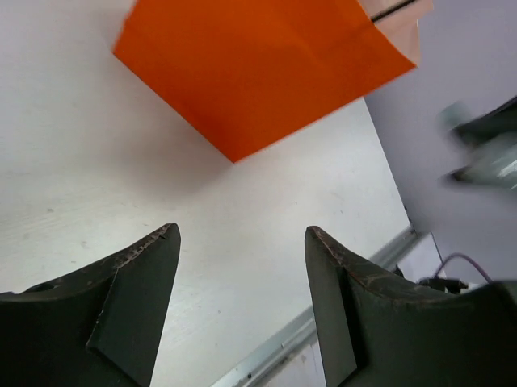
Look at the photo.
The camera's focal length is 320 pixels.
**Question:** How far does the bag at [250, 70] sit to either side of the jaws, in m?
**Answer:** right: 0.002

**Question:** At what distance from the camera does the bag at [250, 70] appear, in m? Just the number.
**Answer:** 0.312

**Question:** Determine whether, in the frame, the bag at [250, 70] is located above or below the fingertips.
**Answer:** above

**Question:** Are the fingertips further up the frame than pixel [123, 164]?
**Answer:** no

